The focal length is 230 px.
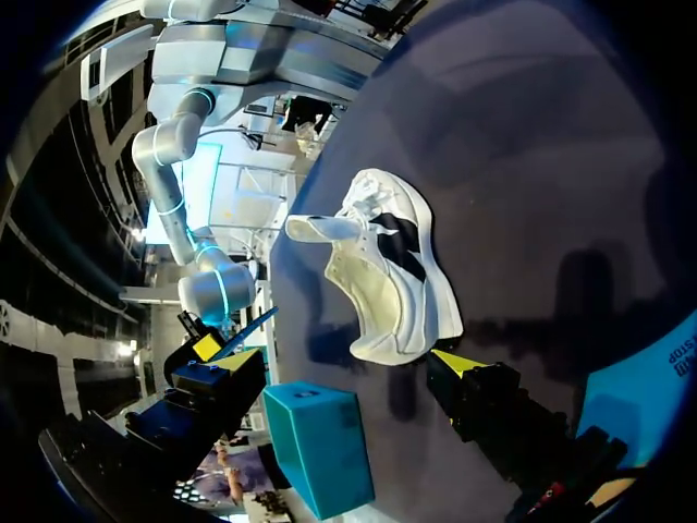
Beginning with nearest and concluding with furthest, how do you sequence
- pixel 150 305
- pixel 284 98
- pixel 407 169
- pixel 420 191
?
1. pixel 420 191
2. pixel 407 169
3. pixel 284 98
4. pixel 150 305

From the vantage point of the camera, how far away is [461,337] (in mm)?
237

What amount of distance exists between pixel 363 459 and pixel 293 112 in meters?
2.843

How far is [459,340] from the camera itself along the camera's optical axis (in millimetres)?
238

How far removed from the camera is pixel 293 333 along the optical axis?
2.522ft

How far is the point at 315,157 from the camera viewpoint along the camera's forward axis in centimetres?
241.7

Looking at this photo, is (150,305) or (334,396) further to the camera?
(150,305)

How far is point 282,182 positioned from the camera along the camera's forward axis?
11.284 feet

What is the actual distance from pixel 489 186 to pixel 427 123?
5.88 inches

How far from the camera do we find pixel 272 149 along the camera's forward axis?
2.880 m

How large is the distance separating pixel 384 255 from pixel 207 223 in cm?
207.1

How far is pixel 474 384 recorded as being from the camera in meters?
0.064

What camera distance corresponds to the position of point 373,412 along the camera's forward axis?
0.365 m

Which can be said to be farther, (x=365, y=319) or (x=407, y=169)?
(x=407, y=169)

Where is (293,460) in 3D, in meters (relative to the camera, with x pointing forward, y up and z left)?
(0.555, -0.650, 0.178)

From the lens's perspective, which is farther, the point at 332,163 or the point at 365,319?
the point at 332,163

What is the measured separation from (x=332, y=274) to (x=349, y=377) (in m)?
0.281

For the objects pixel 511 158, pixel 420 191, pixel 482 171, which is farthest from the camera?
pixel 420 191

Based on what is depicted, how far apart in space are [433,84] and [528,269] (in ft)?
1.001

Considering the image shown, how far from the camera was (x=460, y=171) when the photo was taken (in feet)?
0.794

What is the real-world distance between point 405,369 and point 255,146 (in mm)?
3366

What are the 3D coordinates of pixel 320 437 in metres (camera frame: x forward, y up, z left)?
(0.346, -0.322, 0.049)

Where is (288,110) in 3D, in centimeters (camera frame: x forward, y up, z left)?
(212.1, 177.6, 66.5)
